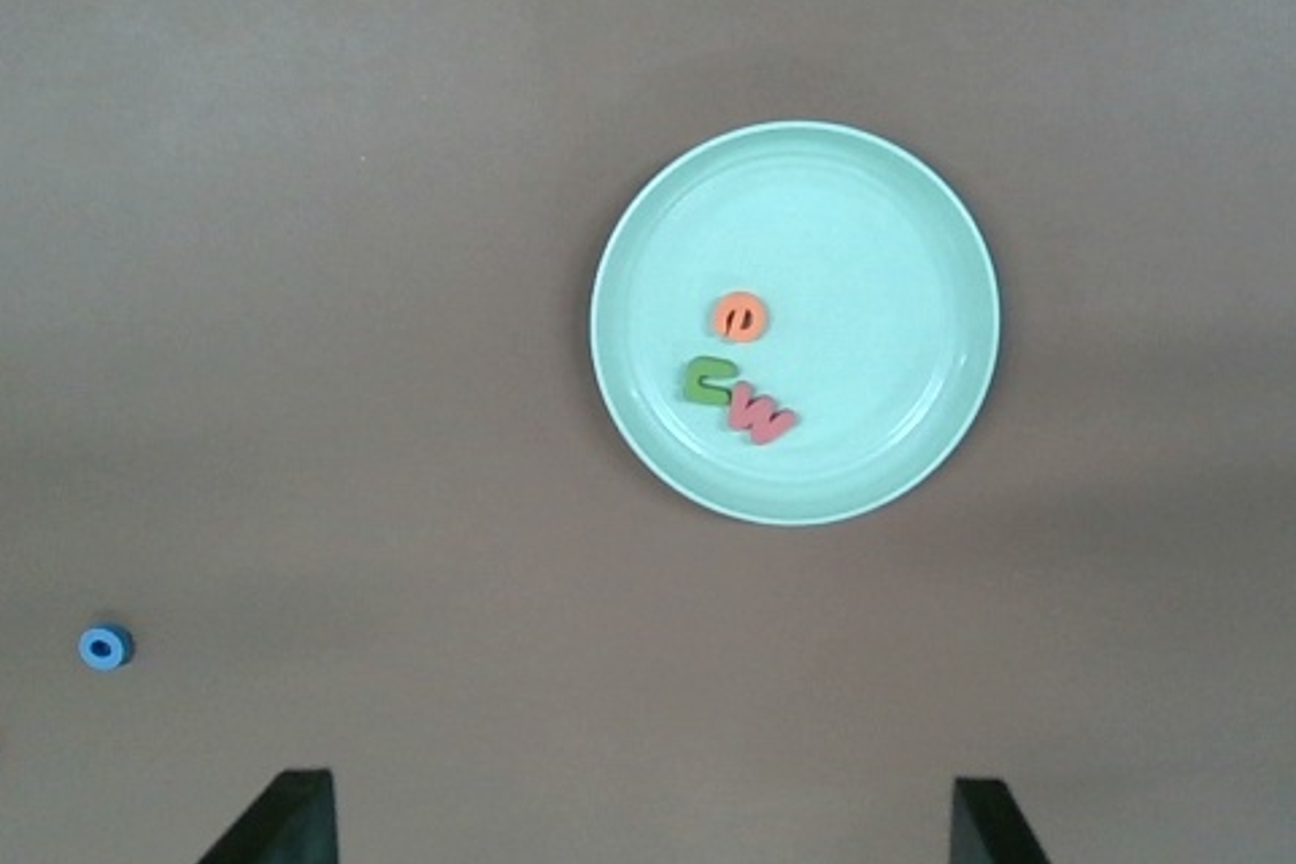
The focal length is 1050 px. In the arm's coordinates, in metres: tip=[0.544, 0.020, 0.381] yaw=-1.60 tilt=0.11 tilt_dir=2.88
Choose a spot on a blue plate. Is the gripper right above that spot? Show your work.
Blue plate: at (819, 220)
Going straight down, the gripper lands at: (711, 376)
Offset right in the image ≈ 0.054 m
Offset up in the image ≈ 0.078 m
Image right, in the arm's axes = (cos(yaw), sin(yaw)) = (cos(-1.60), sin(-1.60)) = (-0.029, -1.000)
Image up, in the arm's axes = (-sin(yaw), cos(yaw)) = (1.000, -0.029)
Move = offset right × image right + offset up × image up = 0.054 × (-0.029, -1.000) + 0.078 × (1.000, -0.029) = (0.076, -0.056) m
Goal = tip + move = (0.544, 0.020) + (0.076, -0.056) = (0.620, -0.036) m
Distance to move = √(0.076² + (-0.056)²) = 0.094 m
Lined up (within 0.02 m)? 0.094 ≥ 0.02, so no
